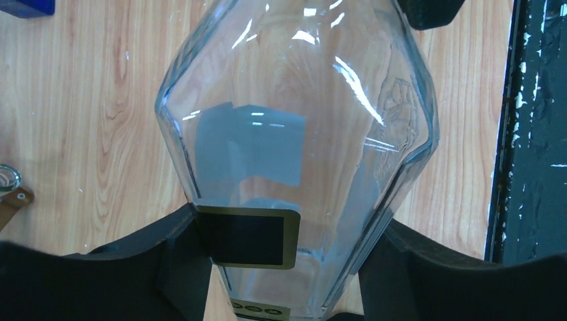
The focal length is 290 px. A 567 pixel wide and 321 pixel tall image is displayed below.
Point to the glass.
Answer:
(295,120)

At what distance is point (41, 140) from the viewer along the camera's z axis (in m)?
0.36

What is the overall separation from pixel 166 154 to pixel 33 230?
8.96 inches

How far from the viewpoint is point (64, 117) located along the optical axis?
0.34 metres

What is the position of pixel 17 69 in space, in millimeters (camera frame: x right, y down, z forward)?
(-351, -122, 369)

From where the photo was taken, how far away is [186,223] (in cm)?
9.8

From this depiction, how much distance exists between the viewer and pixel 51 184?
351 mm

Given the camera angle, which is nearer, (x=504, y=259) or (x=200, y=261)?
(x=200, y=261)

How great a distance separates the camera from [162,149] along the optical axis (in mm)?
298

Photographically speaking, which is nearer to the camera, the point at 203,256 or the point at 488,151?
the point at 203,256

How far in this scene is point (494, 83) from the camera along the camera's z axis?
205 millimetres

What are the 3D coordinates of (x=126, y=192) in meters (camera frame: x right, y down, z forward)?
(-0.177, 0.031, 0.313)

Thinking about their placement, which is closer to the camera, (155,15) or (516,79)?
(516,79)

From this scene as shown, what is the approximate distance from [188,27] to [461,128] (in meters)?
0.26

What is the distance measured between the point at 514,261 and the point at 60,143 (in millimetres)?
469

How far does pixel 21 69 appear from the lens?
14.43 inches

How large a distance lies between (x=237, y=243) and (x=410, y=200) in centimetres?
17.4

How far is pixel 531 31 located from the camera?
0.20 metres
